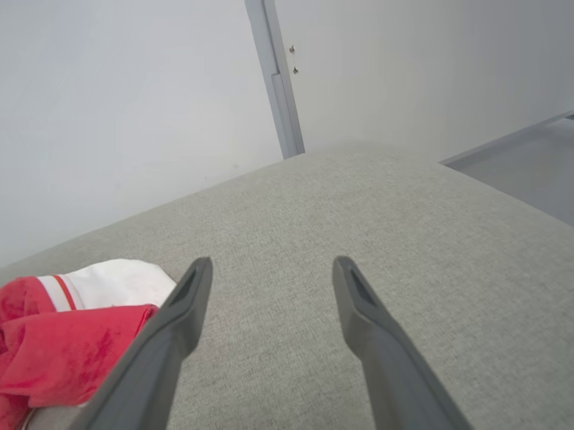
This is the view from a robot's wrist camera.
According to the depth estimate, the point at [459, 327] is 19 cm from the camera.
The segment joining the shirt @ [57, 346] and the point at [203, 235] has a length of 17 cm.
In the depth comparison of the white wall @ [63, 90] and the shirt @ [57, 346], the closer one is the shirt.
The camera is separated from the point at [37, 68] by 40 cm.
